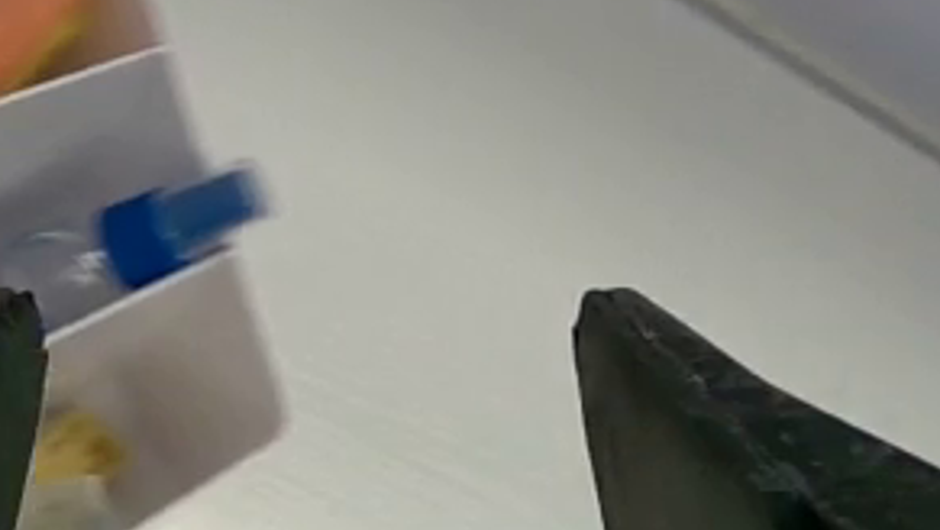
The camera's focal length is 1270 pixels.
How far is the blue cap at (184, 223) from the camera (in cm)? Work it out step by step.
Physical size ≈ 4.0 cm
Opposite edges: (109, 252), (263, 194)
Apparent size = √((263 − 109)² + (252 − 194)²) = 165 px
Depth = focal length × physical size ÷ apparent size = 1270 × 4.0 ÷ 165 = 30.8 cm
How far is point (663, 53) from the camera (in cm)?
62.5
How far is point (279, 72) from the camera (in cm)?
49.0
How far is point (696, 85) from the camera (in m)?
0.625
